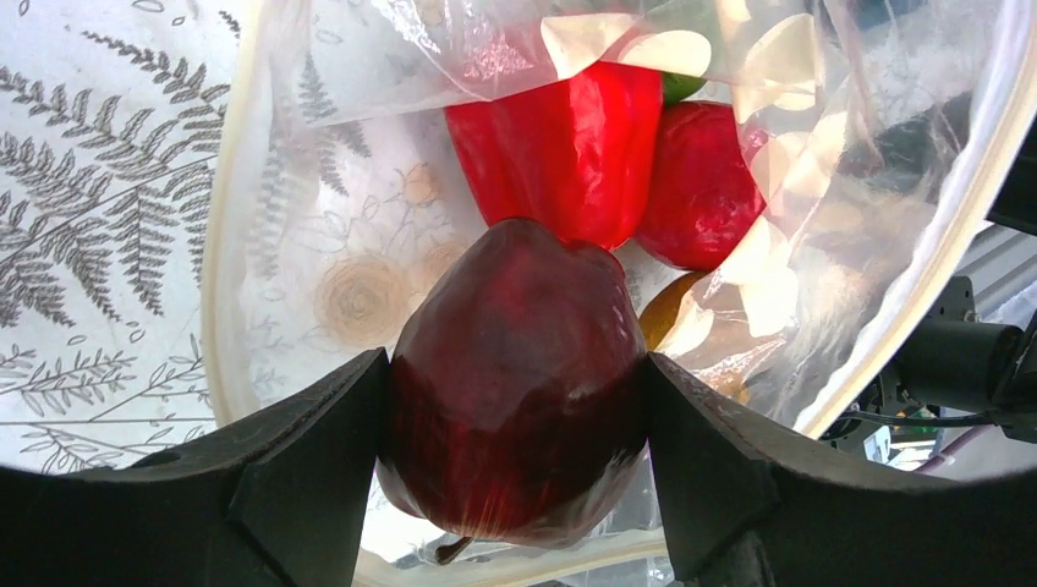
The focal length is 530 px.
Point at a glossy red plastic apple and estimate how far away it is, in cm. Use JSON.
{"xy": [516, 421], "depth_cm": 11.4}
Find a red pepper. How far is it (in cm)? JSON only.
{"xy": [552, 143], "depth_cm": 19.4}
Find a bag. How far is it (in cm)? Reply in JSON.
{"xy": [347, 219], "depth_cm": 21.7}
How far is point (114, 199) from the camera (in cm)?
18.1
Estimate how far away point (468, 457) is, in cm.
11.5
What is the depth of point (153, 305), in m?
0.188
